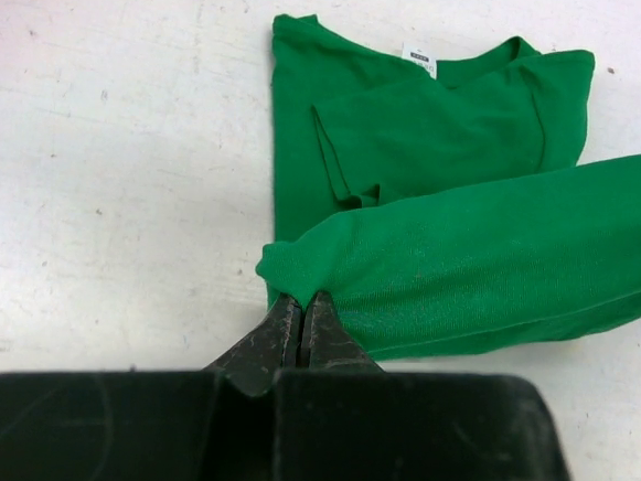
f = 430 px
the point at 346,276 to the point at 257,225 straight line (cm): 15
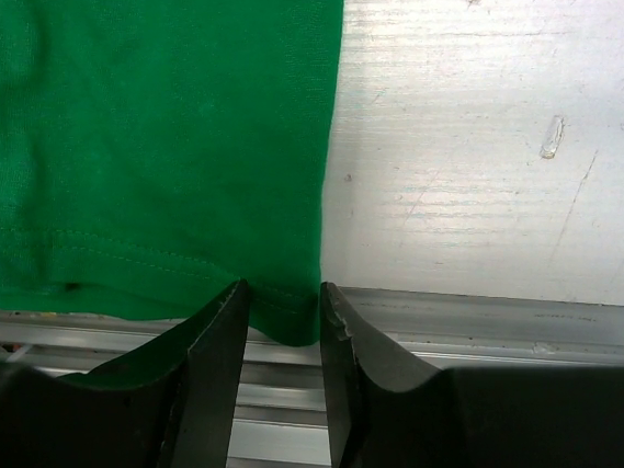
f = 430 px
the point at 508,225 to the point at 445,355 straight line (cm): 6
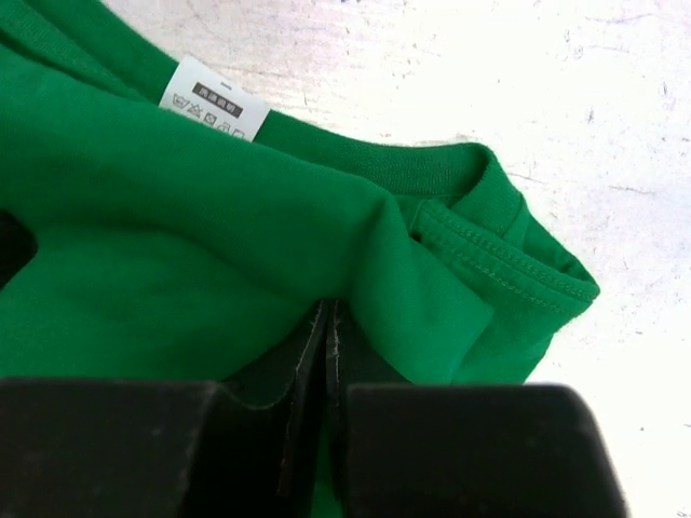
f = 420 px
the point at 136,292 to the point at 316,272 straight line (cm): 6
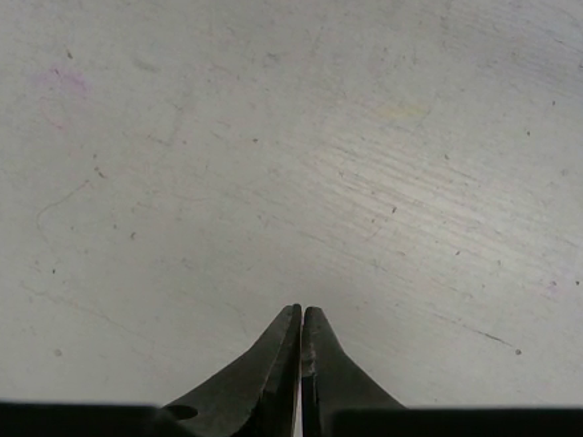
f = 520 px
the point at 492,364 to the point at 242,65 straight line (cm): 18
